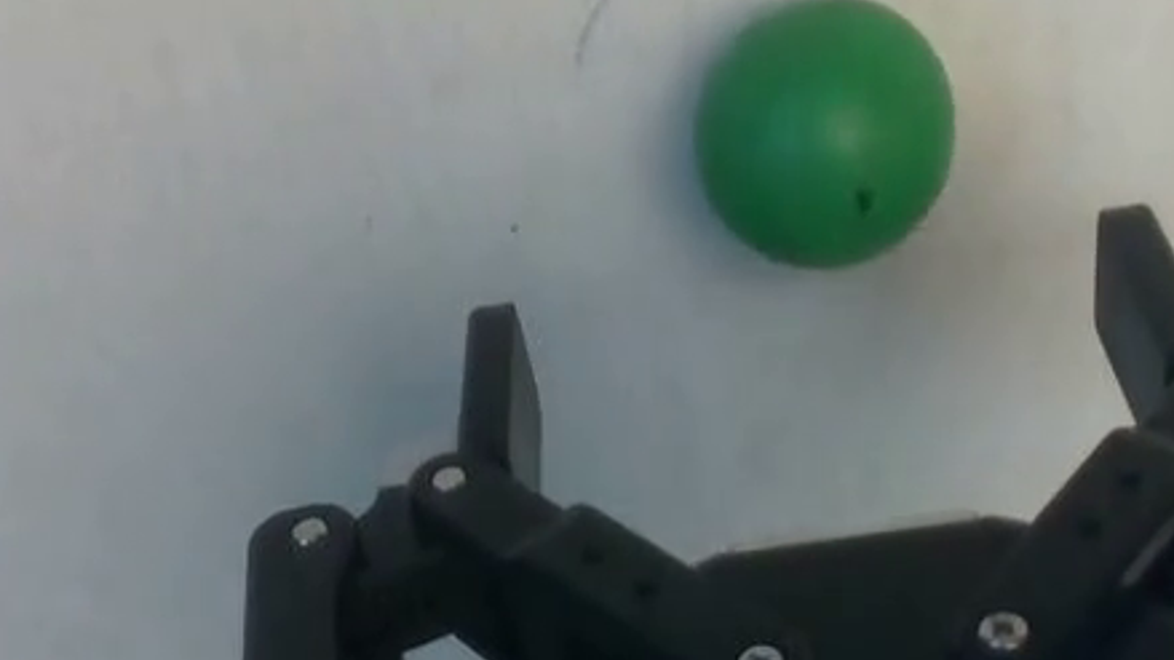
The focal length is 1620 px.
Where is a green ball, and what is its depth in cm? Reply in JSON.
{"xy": [825, 116], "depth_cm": 25.7}
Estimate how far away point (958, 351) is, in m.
0.328
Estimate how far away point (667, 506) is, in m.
0.355
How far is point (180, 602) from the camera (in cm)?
37.7
